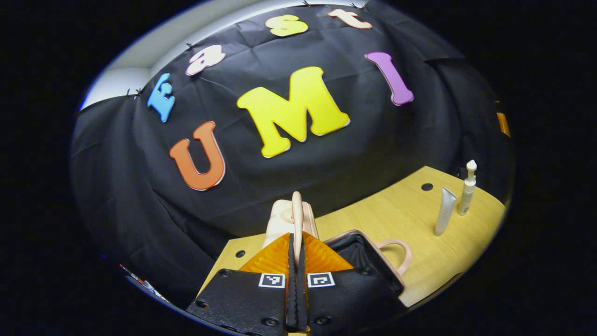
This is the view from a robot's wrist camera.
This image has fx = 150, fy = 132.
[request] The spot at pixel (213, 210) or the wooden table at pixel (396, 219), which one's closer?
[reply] the wooden table at pixel (396, 219)
